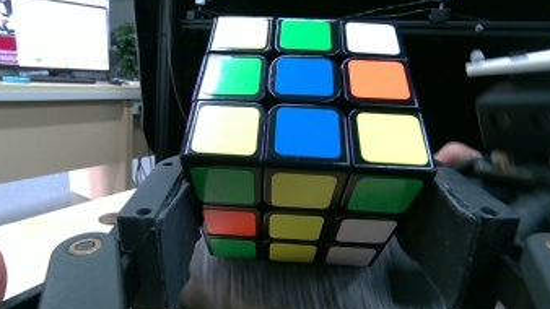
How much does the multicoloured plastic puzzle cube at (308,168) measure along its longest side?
8.2 cm
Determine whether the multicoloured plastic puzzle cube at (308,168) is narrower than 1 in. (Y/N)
N
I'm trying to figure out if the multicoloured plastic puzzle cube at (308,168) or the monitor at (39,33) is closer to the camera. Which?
the multicoloured plastic puzzle cube
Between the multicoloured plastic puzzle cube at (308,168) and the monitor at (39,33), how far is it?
225.2 cm
